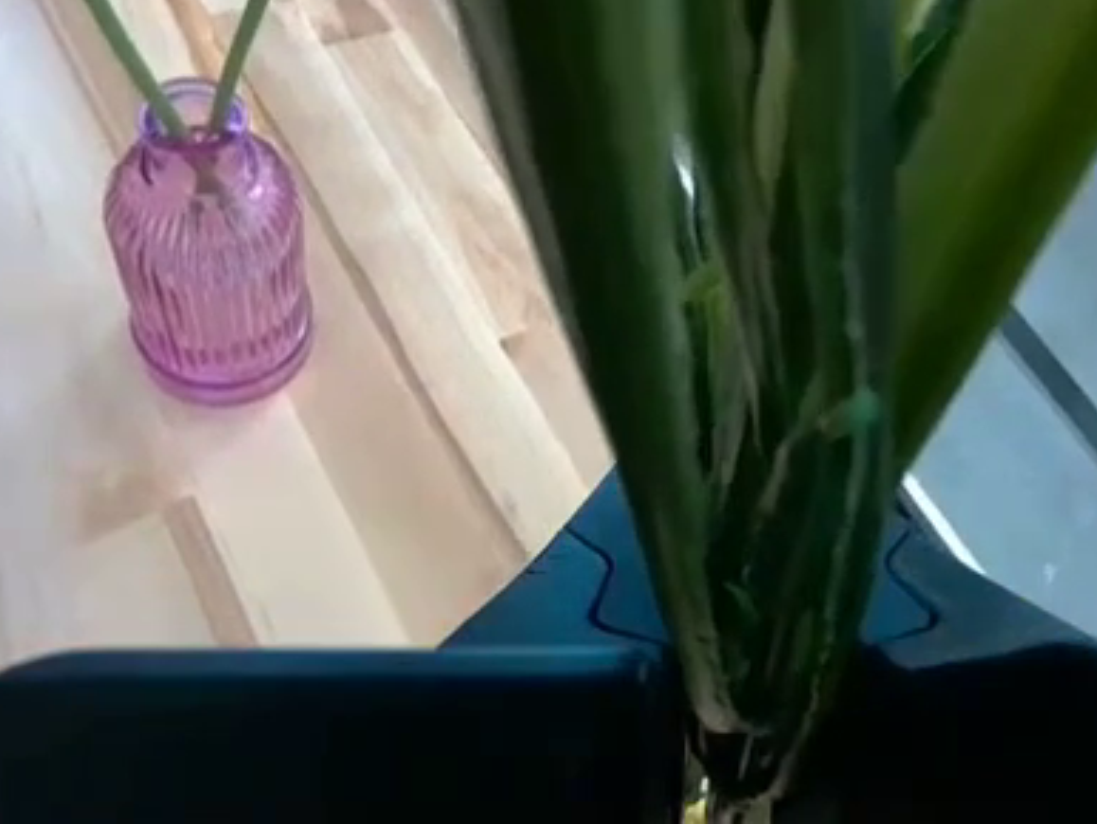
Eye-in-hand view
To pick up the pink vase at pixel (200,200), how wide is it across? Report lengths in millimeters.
59 mm

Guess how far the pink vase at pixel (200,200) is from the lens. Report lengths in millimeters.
270 mm

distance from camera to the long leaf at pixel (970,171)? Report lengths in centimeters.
6.2 cm

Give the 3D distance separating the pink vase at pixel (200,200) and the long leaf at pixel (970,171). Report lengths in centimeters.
25.7 cm

